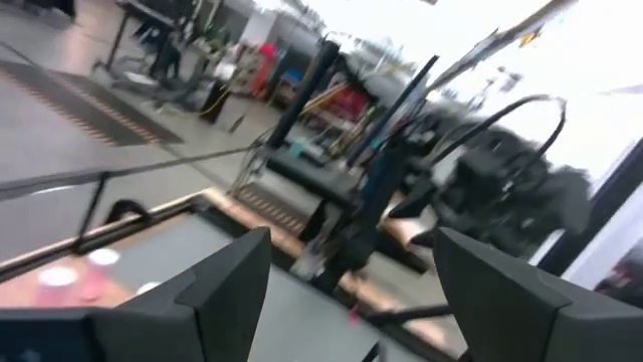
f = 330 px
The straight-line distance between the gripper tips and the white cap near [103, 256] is 39.1 centimetres.
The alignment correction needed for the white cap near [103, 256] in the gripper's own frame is 27.3 centimetres to the left and 15.6 centimetres down.
